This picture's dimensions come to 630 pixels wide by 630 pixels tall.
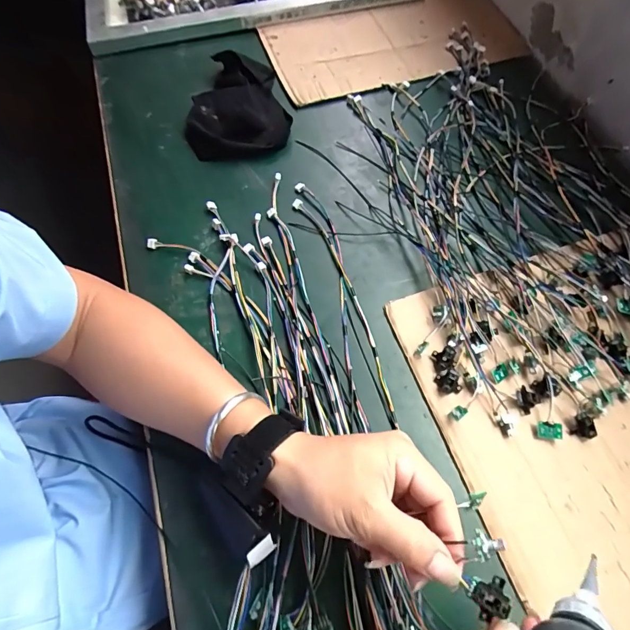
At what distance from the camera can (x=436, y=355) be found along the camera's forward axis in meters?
0.371

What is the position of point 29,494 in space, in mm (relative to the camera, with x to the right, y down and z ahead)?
(-175, 110, 253)

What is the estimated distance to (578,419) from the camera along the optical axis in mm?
339

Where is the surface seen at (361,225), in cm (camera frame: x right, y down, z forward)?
(5.2, -10.0, 45.1)

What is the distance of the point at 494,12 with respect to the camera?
2.100 feet

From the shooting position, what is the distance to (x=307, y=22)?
2.124 ft

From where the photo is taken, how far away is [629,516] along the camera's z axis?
316 mm

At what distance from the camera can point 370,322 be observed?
40.0 cm

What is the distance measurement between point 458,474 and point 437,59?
569 millimetres

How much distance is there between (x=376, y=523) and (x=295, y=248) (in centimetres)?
28.0

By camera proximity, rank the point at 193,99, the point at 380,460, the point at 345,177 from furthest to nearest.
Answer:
1. the point at 193,99
2. the point at 345,177
3. the point at 380,460

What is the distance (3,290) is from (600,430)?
460 millimetres

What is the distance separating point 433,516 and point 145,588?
27.9 cm

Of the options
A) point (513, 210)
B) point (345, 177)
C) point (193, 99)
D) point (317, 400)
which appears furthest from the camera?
point (193, 99)

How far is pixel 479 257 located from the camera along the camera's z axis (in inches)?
16.44

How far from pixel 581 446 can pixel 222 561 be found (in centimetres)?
30.4

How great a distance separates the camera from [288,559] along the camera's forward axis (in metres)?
0.301

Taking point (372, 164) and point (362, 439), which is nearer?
point (362, 439)

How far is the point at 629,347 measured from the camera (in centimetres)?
37.3

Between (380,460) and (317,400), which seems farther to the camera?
(317,400)

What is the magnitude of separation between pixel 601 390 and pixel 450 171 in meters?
0.285

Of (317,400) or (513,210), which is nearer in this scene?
(317,400)

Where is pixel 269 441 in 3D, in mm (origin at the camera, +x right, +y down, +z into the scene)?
(-30, 84, 270)
